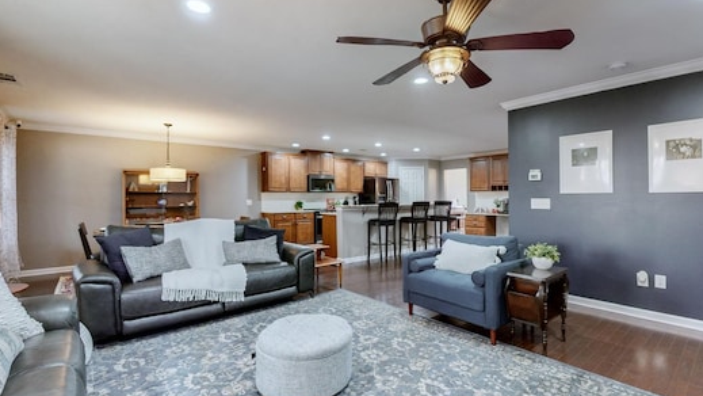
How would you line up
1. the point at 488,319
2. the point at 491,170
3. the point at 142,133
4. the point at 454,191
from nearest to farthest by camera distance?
the point at 488,319 → the point at 142,133 → the point at 491,170 → the point at 454,191

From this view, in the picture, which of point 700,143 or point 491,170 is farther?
point 491,170

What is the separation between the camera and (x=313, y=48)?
2763 mm

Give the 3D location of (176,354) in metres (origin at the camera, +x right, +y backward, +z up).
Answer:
(-1.38, -2.80, -1.24)

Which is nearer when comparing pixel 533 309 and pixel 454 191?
pixel 533 309

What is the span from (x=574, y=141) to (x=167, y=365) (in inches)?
175

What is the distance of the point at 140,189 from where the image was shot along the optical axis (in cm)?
645

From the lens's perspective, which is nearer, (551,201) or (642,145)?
(642,145)

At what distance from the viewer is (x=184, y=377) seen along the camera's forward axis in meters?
2.44

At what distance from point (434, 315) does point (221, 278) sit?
2.20 m

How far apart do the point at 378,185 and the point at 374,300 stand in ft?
18.0

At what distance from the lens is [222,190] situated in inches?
289

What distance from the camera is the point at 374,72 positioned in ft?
10.8

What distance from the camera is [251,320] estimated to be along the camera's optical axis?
11.5 feet

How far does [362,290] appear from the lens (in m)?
4.49

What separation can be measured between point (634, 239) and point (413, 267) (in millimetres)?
2244

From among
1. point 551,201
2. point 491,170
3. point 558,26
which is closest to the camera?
point 558,26

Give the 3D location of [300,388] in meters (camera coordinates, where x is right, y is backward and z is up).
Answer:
(-0.30, -2.07, -1.13)

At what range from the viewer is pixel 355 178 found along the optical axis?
29.6 feet

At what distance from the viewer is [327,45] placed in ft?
8.91

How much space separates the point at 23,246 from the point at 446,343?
6591 mm

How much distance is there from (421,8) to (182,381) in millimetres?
2918

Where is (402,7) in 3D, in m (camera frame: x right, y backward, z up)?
(0.33, -2.16, 1.20)
